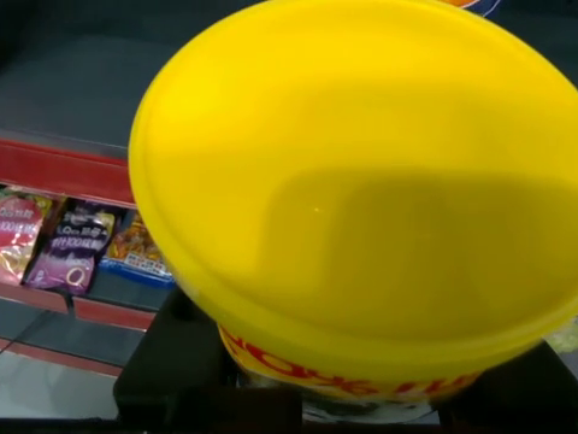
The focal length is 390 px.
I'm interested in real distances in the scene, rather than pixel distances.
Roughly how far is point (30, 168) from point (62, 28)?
17.3 cm

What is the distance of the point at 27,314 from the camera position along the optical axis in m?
1.048

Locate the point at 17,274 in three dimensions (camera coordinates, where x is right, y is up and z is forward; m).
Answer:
(-0.475, -0.101, 0.695)

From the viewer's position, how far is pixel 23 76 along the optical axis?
35.9 cm

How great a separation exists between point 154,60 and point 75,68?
0.072 m

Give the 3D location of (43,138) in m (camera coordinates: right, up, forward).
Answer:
(-0.195, 0.063, 0.317)

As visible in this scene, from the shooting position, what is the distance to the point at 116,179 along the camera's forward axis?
0.309 m

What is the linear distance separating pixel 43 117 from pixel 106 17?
15.1 centimetres

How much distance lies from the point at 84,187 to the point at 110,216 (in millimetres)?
459

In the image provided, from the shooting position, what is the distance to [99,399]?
1.009 m

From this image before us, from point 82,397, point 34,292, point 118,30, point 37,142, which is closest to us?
point 37,142

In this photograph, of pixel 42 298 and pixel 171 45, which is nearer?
pixel 171 45

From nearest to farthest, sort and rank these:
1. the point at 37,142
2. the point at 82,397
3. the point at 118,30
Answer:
1. the point at 37,142
2. the point at 118,30
3. the point at 82,397

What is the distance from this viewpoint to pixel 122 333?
40.26 inches

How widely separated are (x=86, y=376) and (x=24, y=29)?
917 mm

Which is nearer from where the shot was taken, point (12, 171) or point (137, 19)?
point (12, 171)

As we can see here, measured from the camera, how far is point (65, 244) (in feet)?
2.346

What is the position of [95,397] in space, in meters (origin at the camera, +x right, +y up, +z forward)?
(-0.494, -0.461, 1.012)

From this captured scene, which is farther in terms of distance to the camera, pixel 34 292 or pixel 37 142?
pixel 34 292

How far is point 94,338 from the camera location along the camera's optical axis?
1017 mm

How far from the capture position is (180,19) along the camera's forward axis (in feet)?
1.353

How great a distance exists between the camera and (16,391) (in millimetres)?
1022

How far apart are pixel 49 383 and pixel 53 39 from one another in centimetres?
96.2
